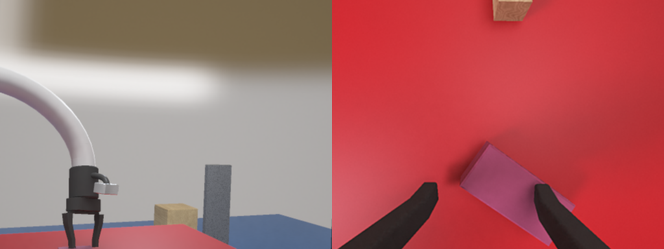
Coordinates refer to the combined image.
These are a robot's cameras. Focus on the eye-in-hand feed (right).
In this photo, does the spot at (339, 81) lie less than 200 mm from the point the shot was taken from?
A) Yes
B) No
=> A
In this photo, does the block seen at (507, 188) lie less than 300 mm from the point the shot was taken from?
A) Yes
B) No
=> A
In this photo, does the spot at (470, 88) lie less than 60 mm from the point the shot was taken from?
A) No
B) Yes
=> A
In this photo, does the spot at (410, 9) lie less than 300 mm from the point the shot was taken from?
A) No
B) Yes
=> B
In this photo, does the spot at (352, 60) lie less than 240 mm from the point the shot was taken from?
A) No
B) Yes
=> B
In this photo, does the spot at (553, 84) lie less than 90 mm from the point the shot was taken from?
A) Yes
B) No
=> B
